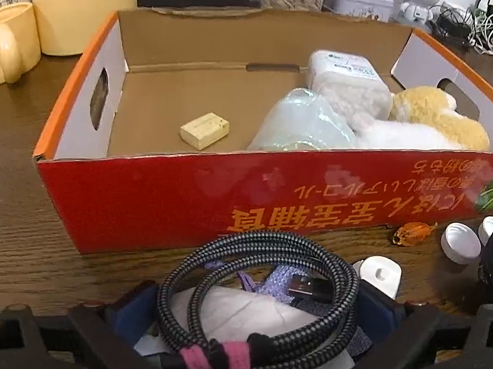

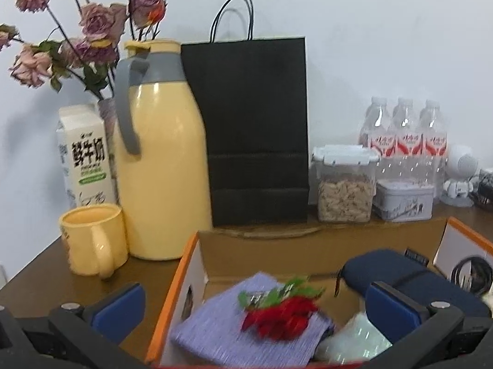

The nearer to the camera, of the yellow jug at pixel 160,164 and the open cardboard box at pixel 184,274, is the open cardboard box.
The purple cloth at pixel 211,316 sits 256 mm from the camera.
